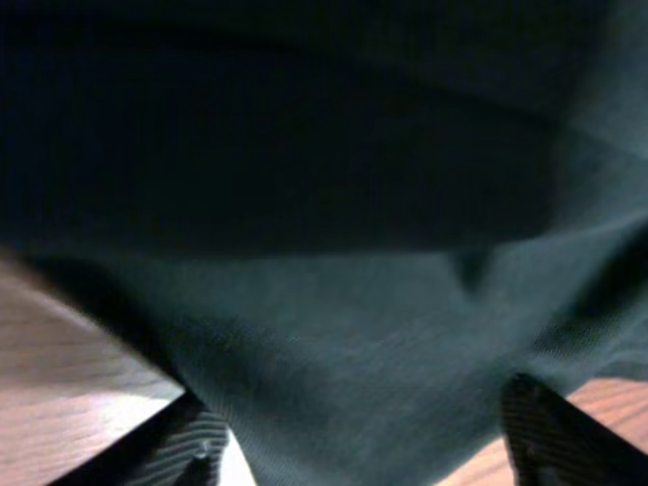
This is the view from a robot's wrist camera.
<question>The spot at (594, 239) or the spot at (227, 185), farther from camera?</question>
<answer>the spot at (594, 239)</answer>
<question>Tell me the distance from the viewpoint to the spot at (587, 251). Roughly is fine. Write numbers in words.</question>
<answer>twelve centimetres</answer>
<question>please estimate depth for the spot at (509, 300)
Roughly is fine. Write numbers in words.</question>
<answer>twelve centimetres</answer>
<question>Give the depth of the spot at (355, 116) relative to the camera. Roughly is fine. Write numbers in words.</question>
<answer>eight centimetres</answer>
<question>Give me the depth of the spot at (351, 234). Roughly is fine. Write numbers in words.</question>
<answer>nine centimetres</answer>
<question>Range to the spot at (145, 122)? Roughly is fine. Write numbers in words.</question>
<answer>seven centimetres</answer>
